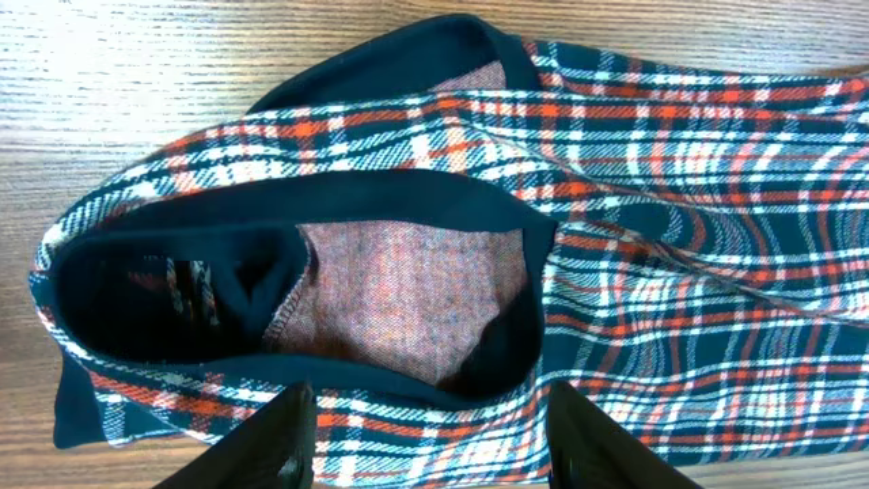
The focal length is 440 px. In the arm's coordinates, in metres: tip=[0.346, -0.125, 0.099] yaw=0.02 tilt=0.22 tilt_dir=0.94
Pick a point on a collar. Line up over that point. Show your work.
Collar: pixel (285, 291)
Going straight down, the gripper lands at: (403, 265)
Error right in the image ≈ -0.048 m
Error up in the image ≈ -0.008 m
Image right, in the arm's axes = (cos(yaw), sin(yaw)) = (cos(0.02), sin(0.02)) = (1.000, 0.020)
Image up, in the arm's axes = (-sin(yaw), cos(yaw)) = (-0.020, 1.000)
Move = error right × image right + error up × image up = -0.048 × (1.000, 0.020) + (-0.008) × (-0.020, 1.000) = (-0.048, -0.009) m
Goal = tip + move = (0.346, -0.125) + (-0.048, -0.009) = (0.298, -0.134) m
Distance to move = √((-0.048)² + (-0.009)²) = 0.049 m
Lined up to begin with (within 0.02 m)? 0.049 ≥ 0.02, so no
